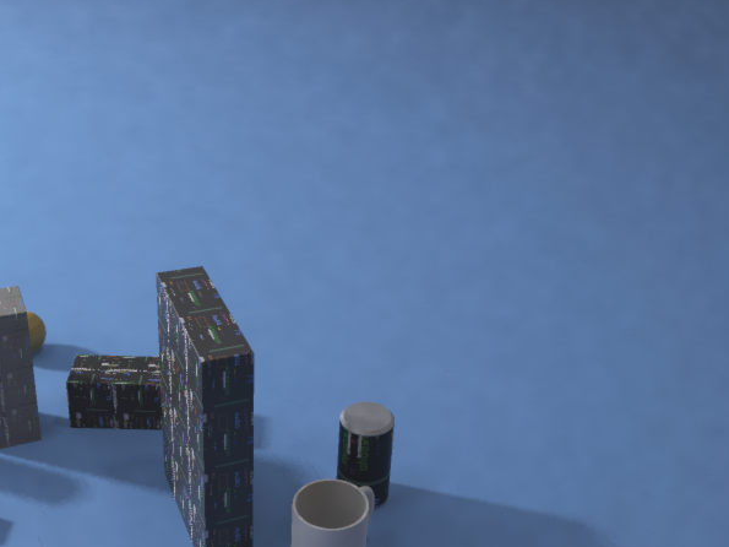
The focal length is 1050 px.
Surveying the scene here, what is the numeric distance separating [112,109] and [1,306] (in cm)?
123.0

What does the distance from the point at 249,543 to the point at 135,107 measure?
151.0 centimetres

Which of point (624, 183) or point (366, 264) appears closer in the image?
point (366, 264)

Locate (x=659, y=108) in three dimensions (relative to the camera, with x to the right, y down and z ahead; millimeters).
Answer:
(756, -422, 2674)

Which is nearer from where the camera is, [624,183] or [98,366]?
[98,366]

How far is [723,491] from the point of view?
1364 mm

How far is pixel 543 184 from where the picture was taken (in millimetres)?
2205

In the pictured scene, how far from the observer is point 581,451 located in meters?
1.420

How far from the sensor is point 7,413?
4.394 feet

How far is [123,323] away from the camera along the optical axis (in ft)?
5.378

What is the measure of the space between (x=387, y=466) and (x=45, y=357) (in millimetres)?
575

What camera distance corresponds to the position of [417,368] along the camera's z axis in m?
1.574

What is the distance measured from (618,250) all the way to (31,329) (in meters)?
1.057

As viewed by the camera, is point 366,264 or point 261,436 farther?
point 366,264

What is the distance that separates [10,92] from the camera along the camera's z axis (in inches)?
98.39

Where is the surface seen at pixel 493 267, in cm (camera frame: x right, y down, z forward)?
(22.9, -1.0, 186.7)

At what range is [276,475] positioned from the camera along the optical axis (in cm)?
134.4
